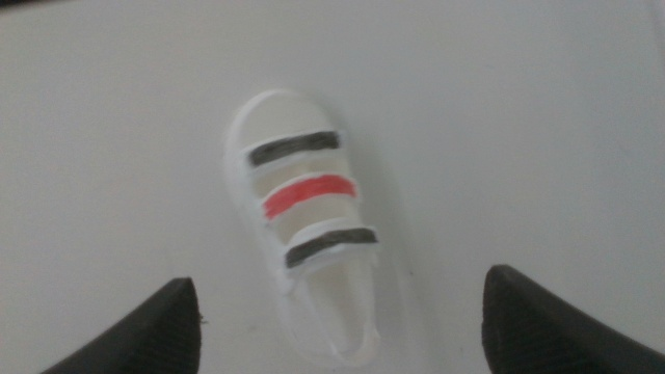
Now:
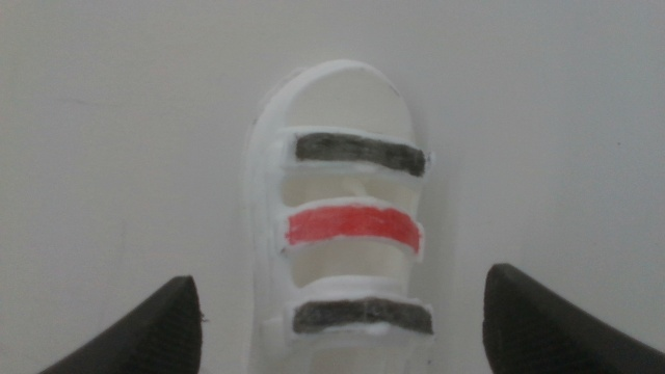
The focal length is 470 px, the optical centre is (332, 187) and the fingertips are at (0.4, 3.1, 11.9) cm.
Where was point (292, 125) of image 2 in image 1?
[244, 147]
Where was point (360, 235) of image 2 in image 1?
[309, 198]
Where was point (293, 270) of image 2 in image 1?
[278, 235]
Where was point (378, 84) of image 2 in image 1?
[290, 99]
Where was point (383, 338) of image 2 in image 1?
[344, 252]
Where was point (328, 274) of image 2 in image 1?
[300, 229]
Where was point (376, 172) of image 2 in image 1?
[308, 156]
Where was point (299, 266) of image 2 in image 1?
[281, 231]
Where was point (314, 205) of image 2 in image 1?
[275, 190]
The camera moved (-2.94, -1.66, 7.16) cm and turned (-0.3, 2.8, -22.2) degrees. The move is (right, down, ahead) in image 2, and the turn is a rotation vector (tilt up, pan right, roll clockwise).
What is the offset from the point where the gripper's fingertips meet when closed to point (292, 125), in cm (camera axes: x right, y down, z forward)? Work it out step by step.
Same point in image 1: (244, 147)
Lens distortion: small
With the camera's turn undone = (244, 147) rotated by (0.3, -2.8, 22.2) degrees = (243, 109)
Disparity in x = 243 - 292 = -49 px
Pixels from centre = 243 - 332 = -89 px
Depth = (focal length * move right - pixels from centre * move ahead) / disparity = (470 * (-2.94) - (-89) * 7.16) / (-49) = (-1381.8 - (-637.24)) / (-49) = -744.56 / (-49) = 15.2 cm
Right of the camera = (x - centre x) * depth / focal length = (292 - 332) * 15.2 / 470 = -1.3 cm
Down from the camera = (y - centre y) * depth / focal length = (125 - 187) * 15.2 / 470 = -2.0 cm
Offset = (right, down, depth) - fingertips = (-1.3, -2.0, 15.2) - (0.4, 3.1, 11.9) = (-1.7, -5.1, 3.3) cm
Between the fingers? no
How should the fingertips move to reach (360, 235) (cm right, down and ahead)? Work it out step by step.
Same point in image 1: (309, 198)
Lens distortion: small
With the camera's turn undone = (309, 198) rotated by (0.3, -2.8, 22.2) degrees = (284, 182)
Disparity in x = 284 - 360 = -76 px
Pixels from centre = 284 - 332 = -48 px
Depth = (focal length * move right - pixels from centre * move ahead) / disparity = (470 * (-2.94) - (-48) * 7.16) / (-76) = (-1381.8 - (-343.68)) / (-76) = -1038.12 / (-76) = 13.7 cm
Right of the camera = (x - centre x) * depth / focal length = (360 - 332) * 13.7 / 470 = 0.8 cm
Down from the camera = (y - centre y) * depth / focal length = (235 - 187) * 13.7 / 470 = 1.4 cm
Offset = (right, down, depth) - fingertips = (0.8, 1.4, 13.7) - (0.4, 3.1, 11.9) = (0.4, -1.7, 1.8) cm
Between the fingers? no
